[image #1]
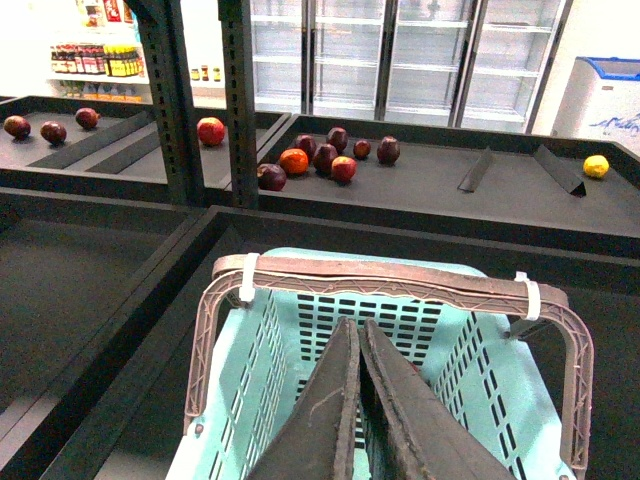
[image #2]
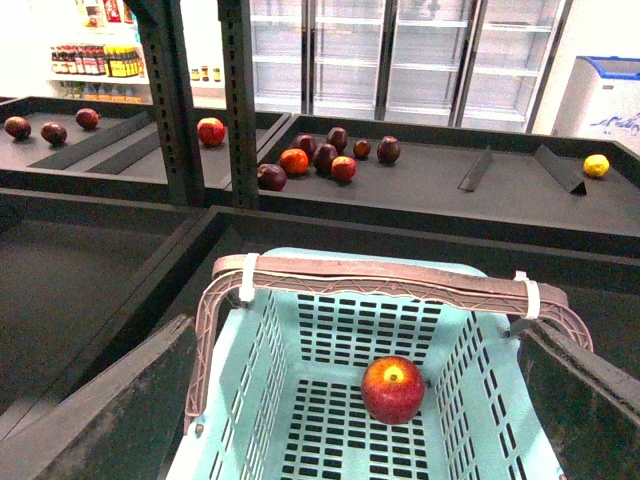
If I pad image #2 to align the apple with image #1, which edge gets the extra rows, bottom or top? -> bottom
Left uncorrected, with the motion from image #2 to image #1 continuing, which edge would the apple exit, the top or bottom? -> top
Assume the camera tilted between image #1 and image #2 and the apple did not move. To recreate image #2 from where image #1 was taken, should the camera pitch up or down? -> up
